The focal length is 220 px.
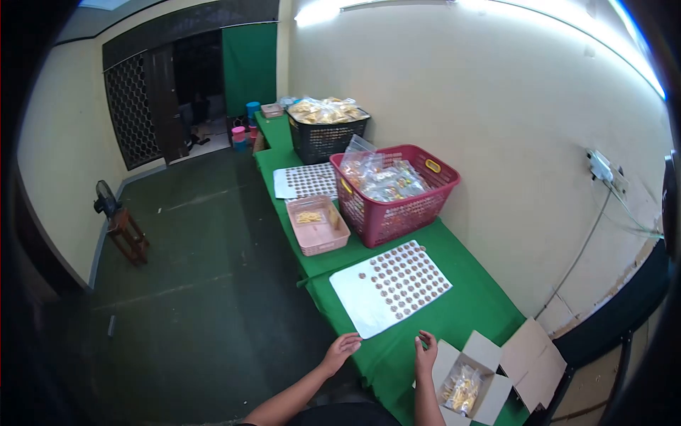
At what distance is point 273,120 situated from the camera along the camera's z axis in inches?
83.78

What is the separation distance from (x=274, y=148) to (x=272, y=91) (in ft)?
6.22

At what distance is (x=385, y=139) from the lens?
218.3cm

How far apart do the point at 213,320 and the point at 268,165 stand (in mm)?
1301

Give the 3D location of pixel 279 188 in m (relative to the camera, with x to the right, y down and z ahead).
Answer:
(-0.406, -0.108, 1.279)

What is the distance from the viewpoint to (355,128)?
1452 mm

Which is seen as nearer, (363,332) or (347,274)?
(363,332)

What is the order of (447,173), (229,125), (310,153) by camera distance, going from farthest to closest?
(229,125) > (310,153) > (447,173)

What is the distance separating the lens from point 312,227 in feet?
3.45

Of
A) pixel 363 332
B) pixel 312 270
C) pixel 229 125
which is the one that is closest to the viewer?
pixel 363 332

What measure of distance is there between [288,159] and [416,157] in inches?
35.98

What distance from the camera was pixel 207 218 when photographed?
1.94 m

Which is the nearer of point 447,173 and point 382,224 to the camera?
point 382,224

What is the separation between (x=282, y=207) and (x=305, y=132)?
523 millimetres

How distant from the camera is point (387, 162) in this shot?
46.57 inches

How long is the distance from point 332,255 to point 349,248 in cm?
8.9

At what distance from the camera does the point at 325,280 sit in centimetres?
85.9

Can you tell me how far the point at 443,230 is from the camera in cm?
110.4

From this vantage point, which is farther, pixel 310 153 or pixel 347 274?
pixel 310 153

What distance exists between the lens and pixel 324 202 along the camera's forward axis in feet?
3.92

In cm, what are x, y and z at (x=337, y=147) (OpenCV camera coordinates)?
(-5.9, -41.6, 150.8)

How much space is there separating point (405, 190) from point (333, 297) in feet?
1.90

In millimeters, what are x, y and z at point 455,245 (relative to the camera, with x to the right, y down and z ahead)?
(576, 205, 1034)
